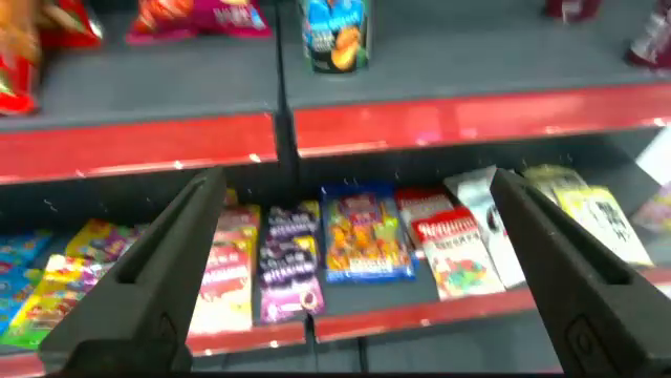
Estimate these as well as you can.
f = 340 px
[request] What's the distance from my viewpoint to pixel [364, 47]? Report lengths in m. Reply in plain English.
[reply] Pixel [364, 47] has a depth from the camera of 0.315 meters.
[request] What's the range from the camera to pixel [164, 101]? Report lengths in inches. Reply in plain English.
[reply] The depth of pixel [164, 101] is 11.5 inches.
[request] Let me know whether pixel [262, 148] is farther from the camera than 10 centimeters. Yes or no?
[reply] Yes
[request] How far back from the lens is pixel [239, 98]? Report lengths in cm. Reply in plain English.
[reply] The camera is separated from pixel [239, 98] by 29.1 centimeters.
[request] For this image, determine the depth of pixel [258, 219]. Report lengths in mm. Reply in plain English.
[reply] The distance between the lens and pixel [258, 219] is 711 millimeters.
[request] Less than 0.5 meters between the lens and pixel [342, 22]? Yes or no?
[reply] Yes
